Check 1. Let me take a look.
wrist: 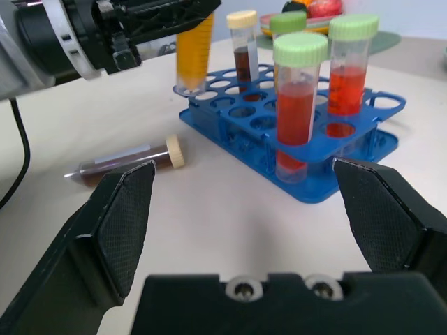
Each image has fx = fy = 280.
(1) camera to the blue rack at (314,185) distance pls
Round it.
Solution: 22cm.
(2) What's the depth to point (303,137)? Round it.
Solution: 21cm.
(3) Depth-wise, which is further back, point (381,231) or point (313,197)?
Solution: Point (313,197).
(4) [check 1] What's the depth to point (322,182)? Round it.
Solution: 23cm.
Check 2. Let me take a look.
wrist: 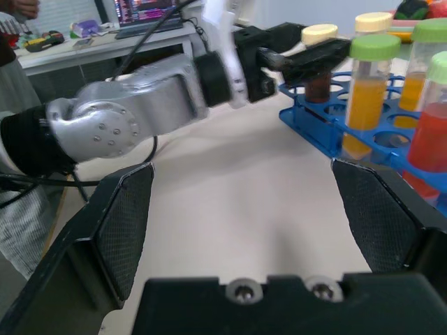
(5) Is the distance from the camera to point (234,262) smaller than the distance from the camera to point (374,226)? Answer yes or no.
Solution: No.
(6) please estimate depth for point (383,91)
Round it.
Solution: 22cm.
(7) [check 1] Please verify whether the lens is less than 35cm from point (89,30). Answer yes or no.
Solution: Yes.
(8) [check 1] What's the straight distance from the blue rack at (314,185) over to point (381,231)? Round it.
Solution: 15cm.
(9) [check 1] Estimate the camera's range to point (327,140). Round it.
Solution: 21cm.
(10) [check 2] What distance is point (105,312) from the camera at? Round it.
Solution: 7cm.
